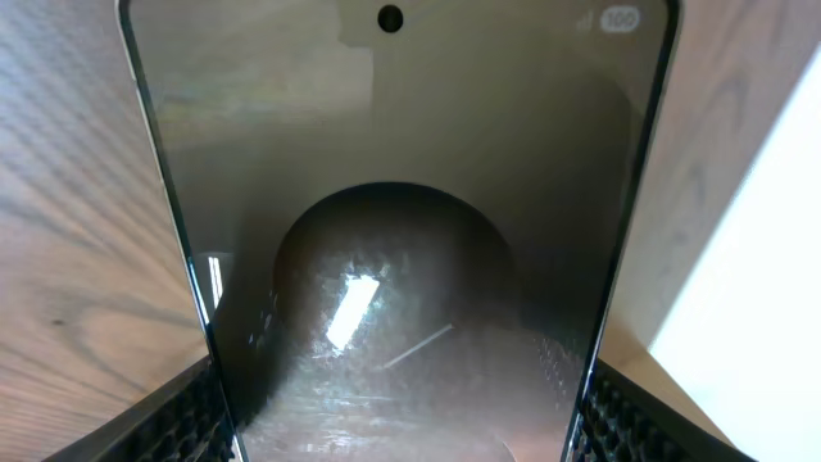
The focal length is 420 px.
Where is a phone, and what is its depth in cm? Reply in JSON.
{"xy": [403, 139], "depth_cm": 7.1}
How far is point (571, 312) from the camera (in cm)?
8.7
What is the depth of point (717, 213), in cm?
55.1
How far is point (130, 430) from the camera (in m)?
0.064
